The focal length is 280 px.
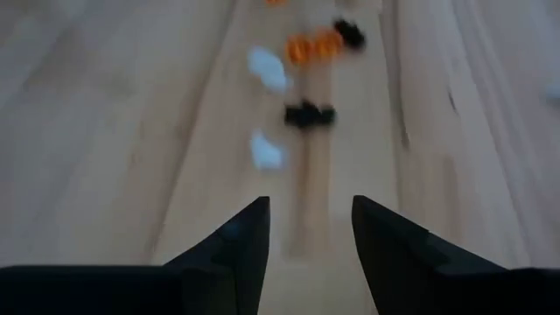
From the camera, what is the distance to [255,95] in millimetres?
210

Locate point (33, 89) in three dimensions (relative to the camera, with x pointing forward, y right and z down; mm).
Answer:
(209, -186, -52)

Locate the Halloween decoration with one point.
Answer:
(299, 50)

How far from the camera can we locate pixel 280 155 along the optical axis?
0.608 feet

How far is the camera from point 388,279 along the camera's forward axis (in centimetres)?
7.5

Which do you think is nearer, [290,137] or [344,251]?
[344,251]

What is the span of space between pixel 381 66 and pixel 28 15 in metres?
0.313

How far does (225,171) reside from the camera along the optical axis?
179 millimetres

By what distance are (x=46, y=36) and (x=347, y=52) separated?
0.256 meters

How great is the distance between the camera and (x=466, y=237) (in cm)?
16.0

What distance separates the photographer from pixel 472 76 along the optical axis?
22.5 cm

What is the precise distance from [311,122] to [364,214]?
4.60 inches

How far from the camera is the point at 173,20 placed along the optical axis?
25.3cm

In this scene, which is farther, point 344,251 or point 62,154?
point 62,154

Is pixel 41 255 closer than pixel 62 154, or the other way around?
pixel 41 255

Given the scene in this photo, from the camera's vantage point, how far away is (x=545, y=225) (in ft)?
0.542

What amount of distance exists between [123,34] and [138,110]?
0.296 ft

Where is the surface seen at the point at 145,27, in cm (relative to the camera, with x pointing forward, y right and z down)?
(24.7, -12.1, -11.5)
